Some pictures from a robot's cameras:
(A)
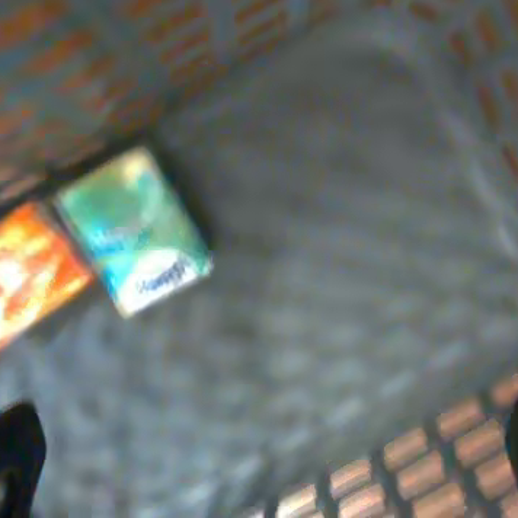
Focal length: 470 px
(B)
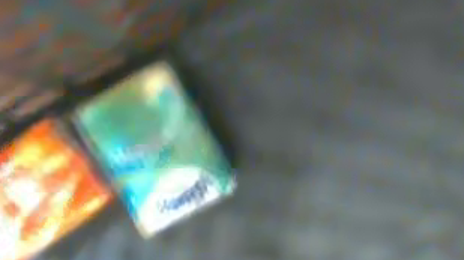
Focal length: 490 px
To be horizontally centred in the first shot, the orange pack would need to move right.
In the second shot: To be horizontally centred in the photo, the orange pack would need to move right.
